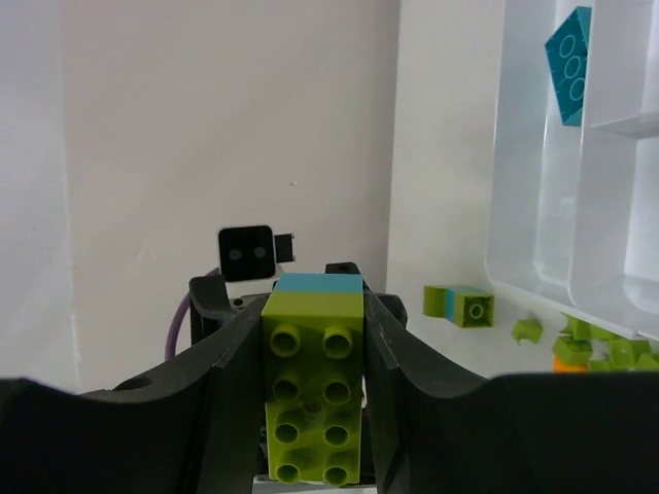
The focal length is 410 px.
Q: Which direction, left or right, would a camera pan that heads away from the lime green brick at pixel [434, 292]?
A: Left.
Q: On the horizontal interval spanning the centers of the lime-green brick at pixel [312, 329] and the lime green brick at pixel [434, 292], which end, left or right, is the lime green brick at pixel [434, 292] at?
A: Right.
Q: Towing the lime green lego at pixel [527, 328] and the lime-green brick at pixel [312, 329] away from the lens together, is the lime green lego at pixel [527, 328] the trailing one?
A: No.
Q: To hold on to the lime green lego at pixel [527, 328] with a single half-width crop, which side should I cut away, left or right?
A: Left.
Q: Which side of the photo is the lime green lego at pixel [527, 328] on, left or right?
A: Right.
